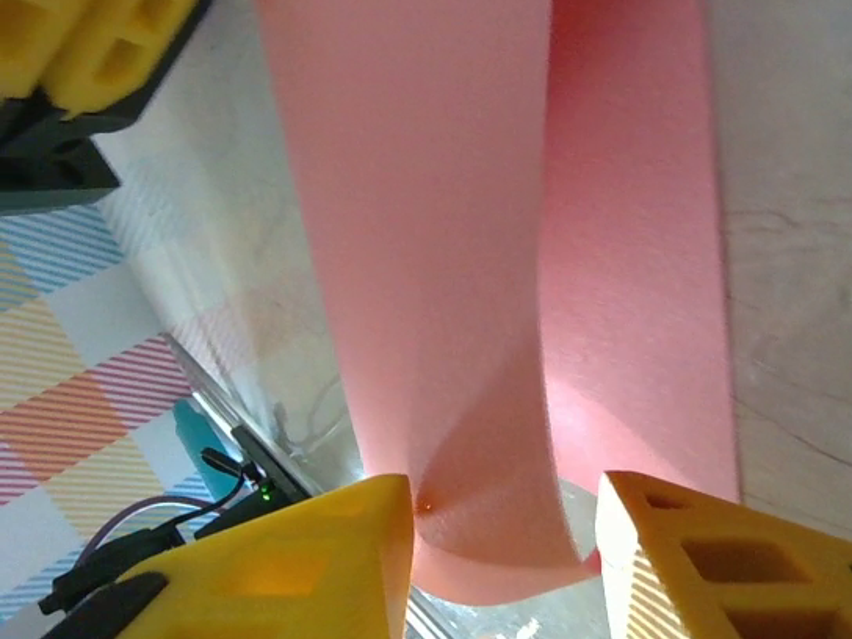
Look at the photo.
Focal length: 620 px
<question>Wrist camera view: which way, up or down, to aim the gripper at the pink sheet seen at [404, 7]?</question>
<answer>up</answer>
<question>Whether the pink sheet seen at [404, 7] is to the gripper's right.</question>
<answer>no</answer>
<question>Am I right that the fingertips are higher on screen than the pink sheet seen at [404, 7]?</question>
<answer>no</answer>
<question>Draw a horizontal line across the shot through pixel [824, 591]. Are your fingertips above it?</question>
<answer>yes</answer>
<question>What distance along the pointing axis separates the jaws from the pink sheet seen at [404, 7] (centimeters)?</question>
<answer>3.2</answer>
